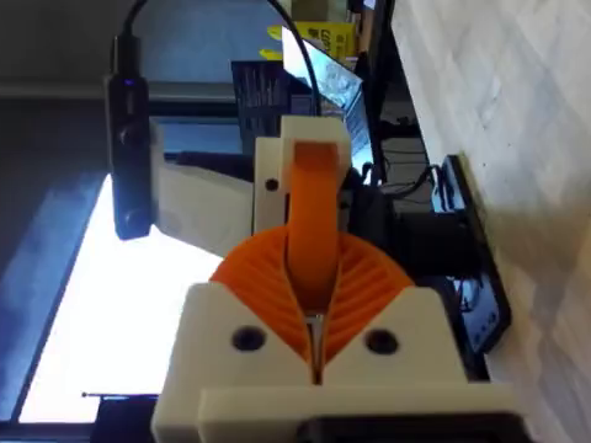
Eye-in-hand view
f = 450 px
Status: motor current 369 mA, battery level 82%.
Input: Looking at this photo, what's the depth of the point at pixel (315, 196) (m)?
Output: 0.16
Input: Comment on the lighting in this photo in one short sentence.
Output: A large area on the left is overexposed to white, while much of the background is dim.
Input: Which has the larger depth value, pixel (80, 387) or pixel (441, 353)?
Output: pixel (80, 387)
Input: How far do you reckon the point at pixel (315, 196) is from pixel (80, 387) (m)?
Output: 2.51
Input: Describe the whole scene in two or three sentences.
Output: An orange and white mechanical gripper fills the middle of the view, with a black cable and a small dark device near it. Behind it are a very bright white area on one side and a pale wood-like surface on the other. A lit screen, some dark equipment and something yellow can be seen in the background, and the view appears turned on its side.
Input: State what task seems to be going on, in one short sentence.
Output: No clear task can be made out, as the gripper doesn't appear to be handling any object.
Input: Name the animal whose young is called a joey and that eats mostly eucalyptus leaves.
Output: The koala.
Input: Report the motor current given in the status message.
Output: The motor current is 369 mA.
